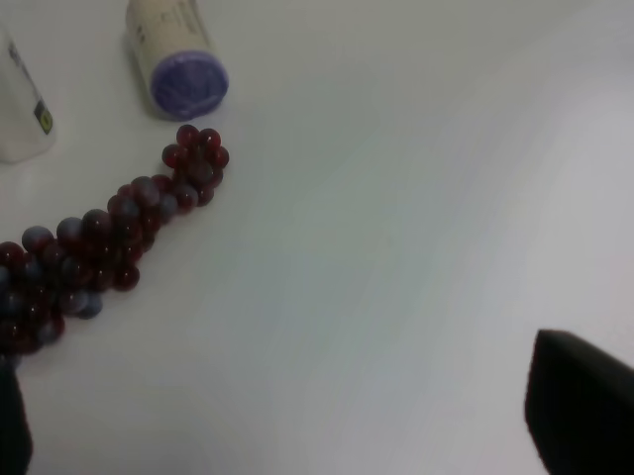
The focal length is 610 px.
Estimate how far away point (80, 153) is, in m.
0.51
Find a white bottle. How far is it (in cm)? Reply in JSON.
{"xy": [27, 131], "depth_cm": 48.7}
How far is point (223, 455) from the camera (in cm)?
36.6
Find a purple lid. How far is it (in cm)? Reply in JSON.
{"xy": [190, 81], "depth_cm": 50.0}
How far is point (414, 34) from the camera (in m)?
0.60
